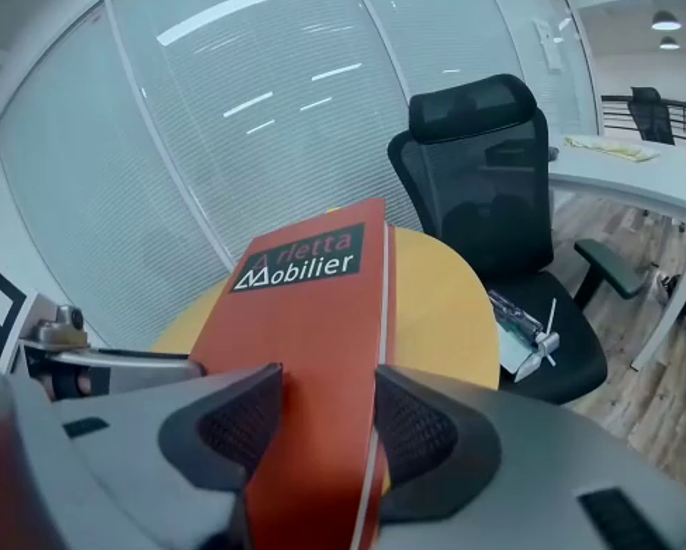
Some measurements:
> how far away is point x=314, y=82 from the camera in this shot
about 68.3 cm
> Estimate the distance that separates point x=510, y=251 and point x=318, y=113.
about 91.6 cm
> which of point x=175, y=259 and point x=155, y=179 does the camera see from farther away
point x=175, y=259
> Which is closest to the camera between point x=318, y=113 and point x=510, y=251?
point x=510, y=251
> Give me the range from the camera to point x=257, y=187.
about 82.3 cm
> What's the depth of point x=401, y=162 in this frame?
about 63.6 cm
